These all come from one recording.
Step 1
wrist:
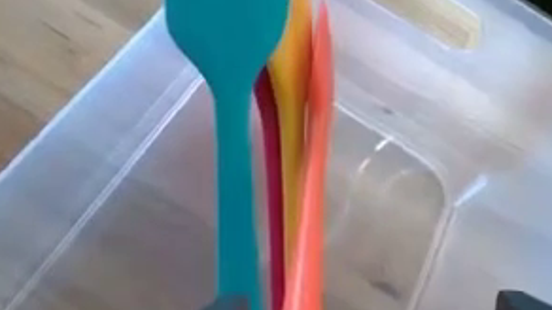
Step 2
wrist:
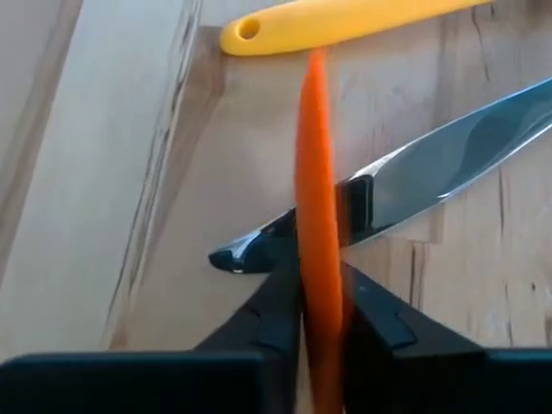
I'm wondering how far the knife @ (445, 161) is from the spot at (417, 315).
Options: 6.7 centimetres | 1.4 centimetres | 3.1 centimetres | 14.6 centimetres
6.7 centimetres
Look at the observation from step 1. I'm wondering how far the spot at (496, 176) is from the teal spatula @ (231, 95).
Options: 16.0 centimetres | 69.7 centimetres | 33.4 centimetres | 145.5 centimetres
16.0 centimetres
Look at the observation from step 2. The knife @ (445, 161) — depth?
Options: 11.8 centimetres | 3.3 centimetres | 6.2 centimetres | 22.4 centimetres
11.8 centimetres
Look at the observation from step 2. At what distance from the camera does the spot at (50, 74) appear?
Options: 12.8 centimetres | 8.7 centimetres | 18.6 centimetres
12.8 centimetres
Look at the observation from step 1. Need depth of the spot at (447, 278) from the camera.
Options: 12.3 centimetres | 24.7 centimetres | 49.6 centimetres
24.7 centimetres
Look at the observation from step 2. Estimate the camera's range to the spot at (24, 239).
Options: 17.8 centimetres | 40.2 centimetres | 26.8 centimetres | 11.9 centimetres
11.9 centimetres
